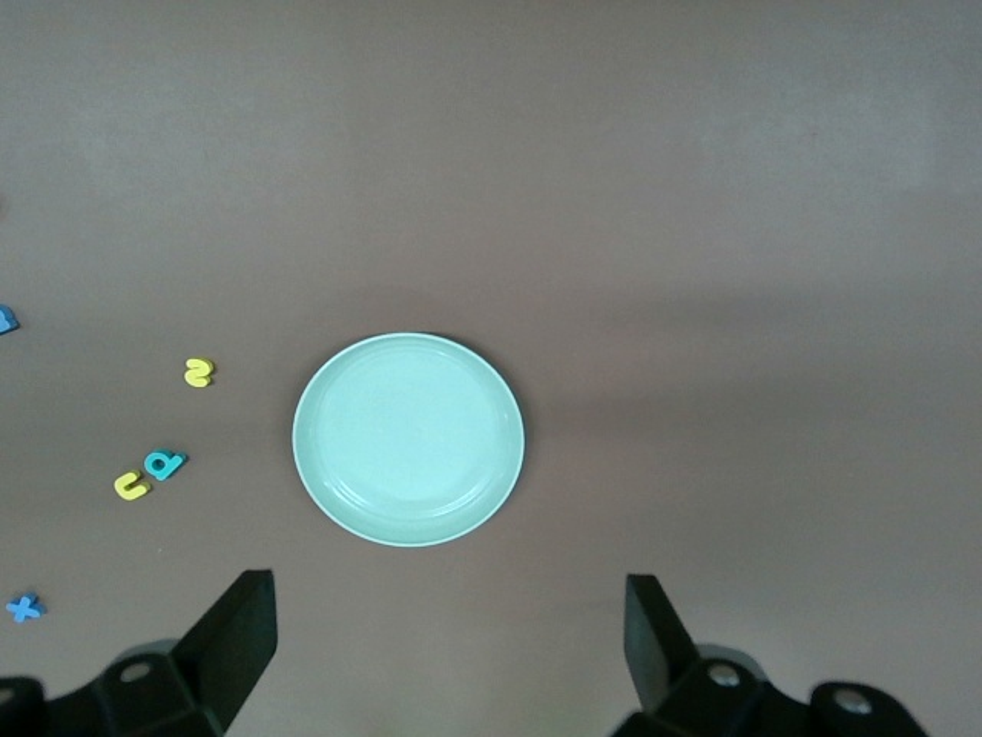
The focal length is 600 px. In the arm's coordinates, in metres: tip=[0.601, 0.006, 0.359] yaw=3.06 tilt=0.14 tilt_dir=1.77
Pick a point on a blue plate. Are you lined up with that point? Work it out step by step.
Blue plate: at (407, 426)
Going straight down, the gripper lands at: (461, 338)
Error right in the image ~ -0.050 m
Error up in the image ~ -0.078 m
Image right, in the arm's axes = (cos(yaw), sin(yaw)) = (cos(3.06), sin(3.06)) = (-0.997, 0.082)
Image up, in the arm's axes = (-sin(yaw), cos(yaw)) = (-0.082, -0.997)
Move = error right * image right + error up * image up = -0.050 * (-0.997, 0.082) + (-0.078) * (-0.082, -0.997) = (0.056, 0.074) m
Target = tip + move = (0.601, 0.006) + (0.056, 0.074) = (0.657, 0.080) m
Distance to move = sqrt(0.056**2 + 0.074**2) = 0.093 m
Lined up (within 0.02 m)? 0.093 >= 0.02, so no
